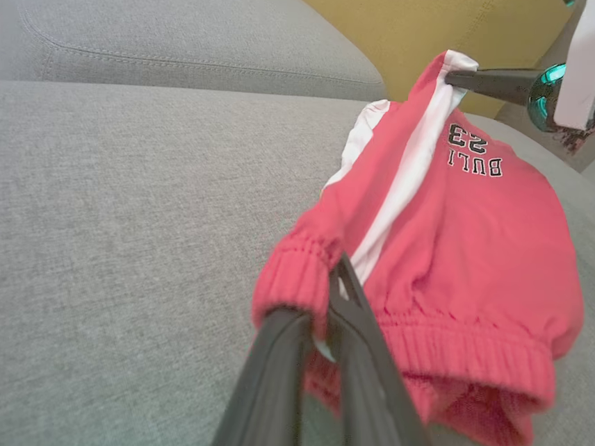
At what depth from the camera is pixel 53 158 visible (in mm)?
180

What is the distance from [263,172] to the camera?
0.222 metres

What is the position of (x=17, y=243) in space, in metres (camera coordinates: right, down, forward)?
(-0.112, 0.008, 0.140)

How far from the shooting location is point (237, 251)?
0.170m

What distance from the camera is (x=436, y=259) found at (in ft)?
0.496

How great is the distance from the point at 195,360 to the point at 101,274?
0.172ft

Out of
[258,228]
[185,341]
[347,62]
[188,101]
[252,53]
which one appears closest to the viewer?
[185,341]

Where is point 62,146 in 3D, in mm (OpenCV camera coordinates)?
(-127, -41, 189)

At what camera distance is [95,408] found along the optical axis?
109mm

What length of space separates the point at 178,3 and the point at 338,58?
27.0 cm

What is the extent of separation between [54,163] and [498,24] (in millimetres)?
721

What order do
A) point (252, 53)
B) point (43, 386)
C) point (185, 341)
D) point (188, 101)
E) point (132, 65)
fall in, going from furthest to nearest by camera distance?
point (252, 53), point (132, 65), point (188, 101), point (185, 341), point (43, 386)

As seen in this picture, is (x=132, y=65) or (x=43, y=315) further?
(x=132, y=65)

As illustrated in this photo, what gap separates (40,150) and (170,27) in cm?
32.1

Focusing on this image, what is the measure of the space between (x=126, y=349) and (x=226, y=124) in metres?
0.178

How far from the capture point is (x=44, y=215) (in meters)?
0.153

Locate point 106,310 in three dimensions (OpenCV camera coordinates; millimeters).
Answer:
(-72, 33, 131)

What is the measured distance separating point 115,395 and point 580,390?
24.6cm

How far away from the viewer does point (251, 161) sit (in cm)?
22.8

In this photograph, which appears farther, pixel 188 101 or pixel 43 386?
pixel 188 101

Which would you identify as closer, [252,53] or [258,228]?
[258,228]

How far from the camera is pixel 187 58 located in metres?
0.424

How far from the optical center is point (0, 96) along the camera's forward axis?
20.7 cm
